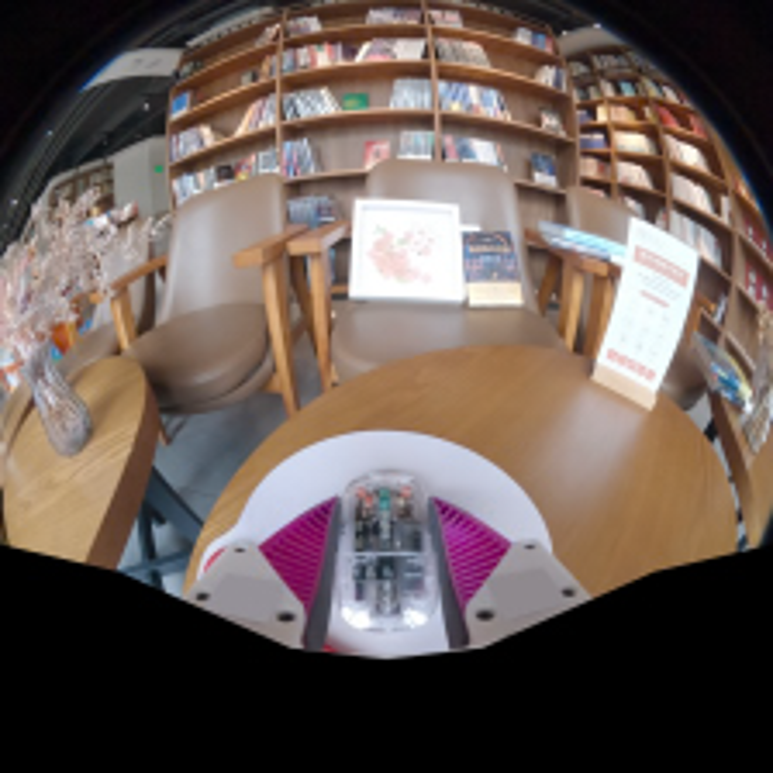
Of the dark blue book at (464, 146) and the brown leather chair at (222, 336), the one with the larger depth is the dark blue book.
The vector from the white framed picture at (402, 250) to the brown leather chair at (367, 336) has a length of 31.0 centimetres.
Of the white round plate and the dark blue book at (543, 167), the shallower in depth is the white round plate.
